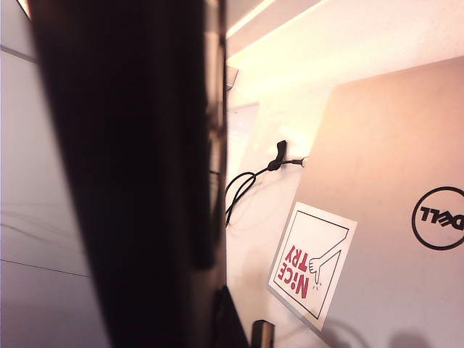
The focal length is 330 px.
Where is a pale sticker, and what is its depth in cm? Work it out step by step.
Pixel: (312, 262)
Endpoints: (292, 311), (326, 211)
Apparent span = √((326 − 292)² + (311 − 211)²) = 106 px
True span ≈ 9.6 cm
Distance from the camera = focal length × true span / apparent span = 330 × 9.6 / 106 = 29.9 cm
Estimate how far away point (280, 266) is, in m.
0.335
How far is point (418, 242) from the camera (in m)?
0.212
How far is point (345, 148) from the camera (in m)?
0.306
